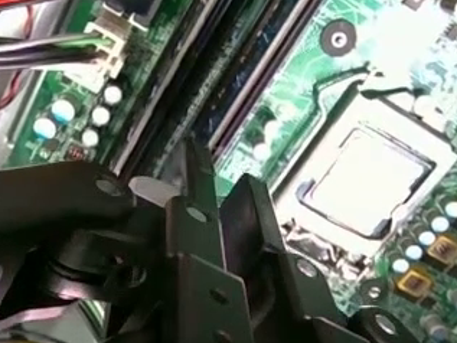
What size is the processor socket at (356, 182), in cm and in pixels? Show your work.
True span ≈ 5.5 cm
Opposite edges: (314, 236), (410, 114)
Span in pixels = √((410 − 314)² + (236 − 114)²) = 155 px
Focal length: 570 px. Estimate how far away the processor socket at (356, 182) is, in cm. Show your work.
Distance from the camera = focal length × true span / span in pixels = 570 × 5.5 / 155 = 20.2 cm
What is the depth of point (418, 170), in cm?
20.5
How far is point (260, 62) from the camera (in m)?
0.186
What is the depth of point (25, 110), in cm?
21.3
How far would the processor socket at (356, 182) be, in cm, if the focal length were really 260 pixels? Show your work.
Distance from the camera = focal length × true span / span in pixels = 260 × 5.5 / 155 = 9.2 cm
